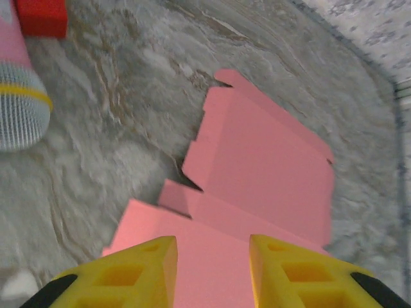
### How far must the end effector move forward until its tips are level with the small red block at column 42, row 16? Roughly is fine.
0.14 metres from the fingertips.

### how far till the fingertips are even with the pink sheet at column 263, row 161
Roughly is fine.
0.20 metres or so.

### Determine the left-right offset of the pink sheet at column 263, row 161 from the fingertips. Roughly is fine.
0.06 metres to the right, roughly.

### What planar move lines the claw up with the small red block at column 42, row 16, no forward motion? Roughly is fine.
The offset is 0.12 metres to the left and 0.08 metres up.

